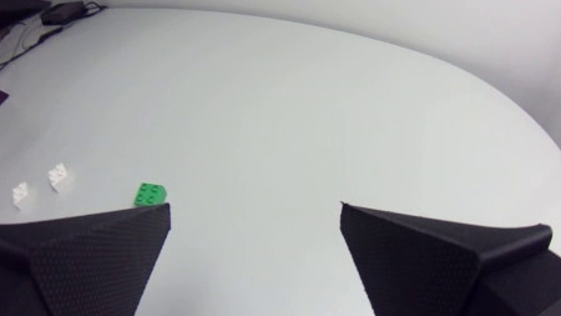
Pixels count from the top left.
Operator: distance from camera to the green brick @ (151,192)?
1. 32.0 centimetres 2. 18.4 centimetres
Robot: 1
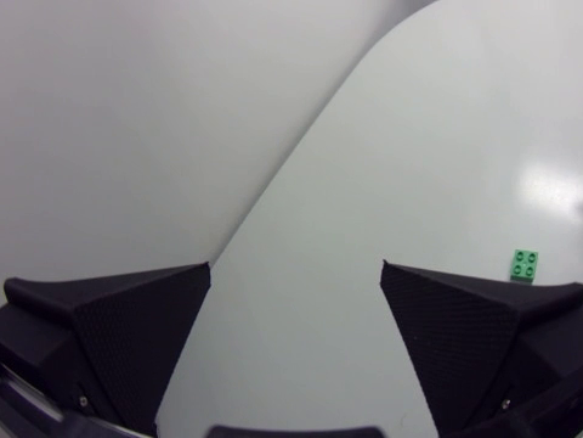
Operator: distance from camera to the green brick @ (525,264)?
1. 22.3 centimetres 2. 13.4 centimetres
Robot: 1
